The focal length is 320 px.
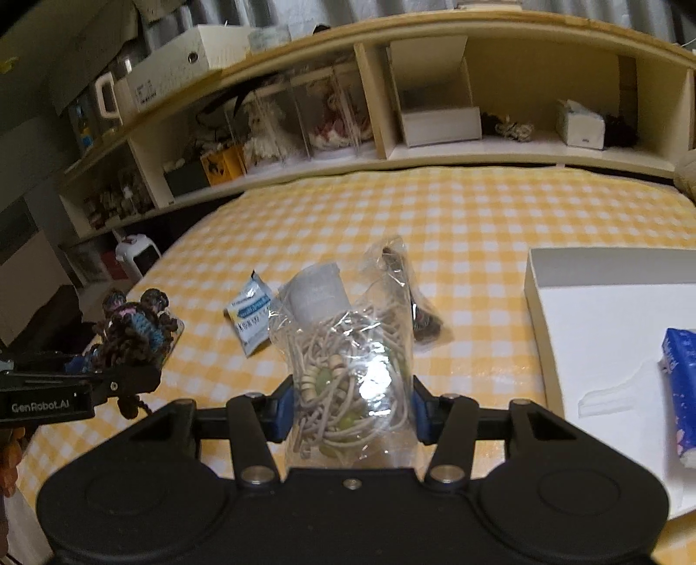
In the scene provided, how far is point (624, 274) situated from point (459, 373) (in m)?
0.233

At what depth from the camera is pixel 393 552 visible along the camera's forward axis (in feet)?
0.123

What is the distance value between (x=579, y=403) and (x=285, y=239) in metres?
0.445

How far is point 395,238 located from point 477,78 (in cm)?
54.9

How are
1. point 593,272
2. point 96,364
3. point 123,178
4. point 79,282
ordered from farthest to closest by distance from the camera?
point 79,282 → point 123,178 → point 593,272 → point 96,364

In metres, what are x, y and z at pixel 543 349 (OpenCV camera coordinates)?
(0.161, 0.041, 0.242)

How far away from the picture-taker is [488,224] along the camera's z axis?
413 millimetres

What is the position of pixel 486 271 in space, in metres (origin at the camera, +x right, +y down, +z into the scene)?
(0.152, -0.035, 0.355)

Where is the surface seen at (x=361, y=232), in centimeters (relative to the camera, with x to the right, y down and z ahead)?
(0.8, -9.9, 46.1)

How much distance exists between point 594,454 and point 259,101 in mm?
817

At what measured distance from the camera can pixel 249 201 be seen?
0.650 meters

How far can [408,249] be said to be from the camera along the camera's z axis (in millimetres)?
413

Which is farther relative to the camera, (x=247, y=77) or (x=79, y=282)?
(x=79, y=282)

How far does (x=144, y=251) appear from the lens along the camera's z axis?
29.27 inches

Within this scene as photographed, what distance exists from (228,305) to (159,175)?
726 millimetres

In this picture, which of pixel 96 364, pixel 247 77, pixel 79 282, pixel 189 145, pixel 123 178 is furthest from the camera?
pixel 79 282

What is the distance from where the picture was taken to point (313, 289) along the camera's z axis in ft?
1.195

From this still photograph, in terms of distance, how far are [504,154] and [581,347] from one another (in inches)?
17.08

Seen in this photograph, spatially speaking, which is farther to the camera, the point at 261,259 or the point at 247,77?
the point at 247,77

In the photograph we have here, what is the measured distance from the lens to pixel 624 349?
22.8 cm

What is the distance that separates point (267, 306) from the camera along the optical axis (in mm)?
369

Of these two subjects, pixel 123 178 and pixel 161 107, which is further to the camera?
pixel 123 178

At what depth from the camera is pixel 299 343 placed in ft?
0.455
